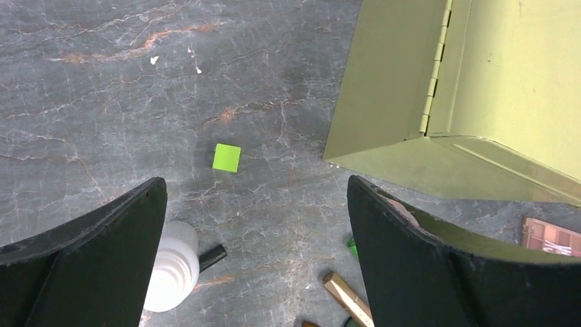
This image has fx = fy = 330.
To make the small green cube located at (228, 153) as far from the camera as the white bottle located at (174, 277), which way would the small green cube located at (228, 153) need to move, away from the camera or toward the camera?
Toward the camera

For a person standing where the camera is and facing the same way, which hand, right or left, is farther from the white bottle located at (174, 277)?
Right

Of the statements the white bottle located at (174, 277) is nearer or the small green cube located at (228, 153) is nearer, regarding closeness to the lens, which one is an error?
The small green cube is nearer

